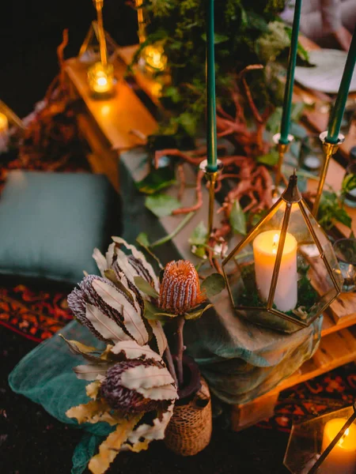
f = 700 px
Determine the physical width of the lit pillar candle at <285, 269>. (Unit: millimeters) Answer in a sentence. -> The span of the lit pillar candle at <285, 269> from edge to edge is 62 mm.
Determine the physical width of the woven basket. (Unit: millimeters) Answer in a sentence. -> The span of the woven basket from edge to edge is 68 mm.
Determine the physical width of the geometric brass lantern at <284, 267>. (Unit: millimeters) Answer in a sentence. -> The span of the geometric brass lantern at <284, 267> from edge to edge is 178 mm.
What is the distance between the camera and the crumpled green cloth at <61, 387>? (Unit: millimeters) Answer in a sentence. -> Measured from the camera, the crumpled green cloth at <61, 387> is 1223 mm away.
